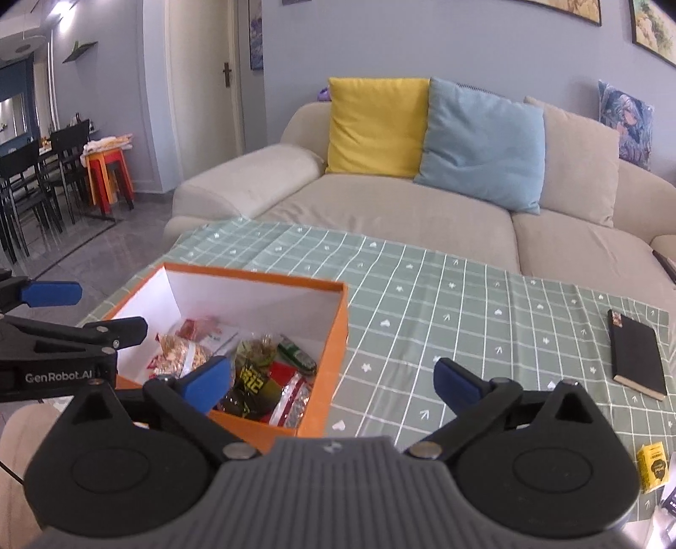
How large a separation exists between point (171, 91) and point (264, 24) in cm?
105.5

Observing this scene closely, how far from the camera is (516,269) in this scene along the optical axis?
0.645 metres

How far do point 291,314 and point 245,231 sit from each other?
409 millimetres

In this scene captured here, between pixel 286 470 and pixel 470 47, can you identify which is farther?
pixel 470 47

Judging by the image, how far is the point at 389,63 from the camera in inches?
44.88

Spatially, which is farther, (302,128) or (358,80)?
(302,128)

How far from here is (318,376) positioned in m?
0.279

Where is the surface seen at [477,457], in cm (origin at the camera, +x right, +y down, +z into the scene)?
(2.8, 3.4, 5.1)

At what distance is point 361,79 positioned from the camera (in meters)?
1.018

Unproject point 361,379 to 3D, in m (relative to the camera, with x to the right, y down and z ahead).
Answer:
(0.037, 0.127, 0.411)

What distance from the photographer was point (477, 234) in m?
0.743

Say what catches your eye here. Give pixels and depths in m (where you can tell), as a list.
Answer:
- beige sofa [380, 211]: 0.838 m
- small yellow snack box [653, 463]
- dark notebook [638, 354]

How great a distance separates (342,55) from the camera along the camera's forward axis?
1192mm

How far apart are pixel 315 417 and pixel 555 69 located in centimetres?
152.4

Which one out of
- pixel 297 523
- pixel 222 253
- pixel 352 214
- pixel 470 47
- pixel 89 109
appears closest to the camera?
pixel 297 523

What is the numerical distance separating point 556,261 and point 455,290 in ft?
1.099

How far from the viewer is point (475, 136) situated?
88.0 cm

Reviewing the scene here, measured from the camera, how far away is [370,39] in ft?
3.625
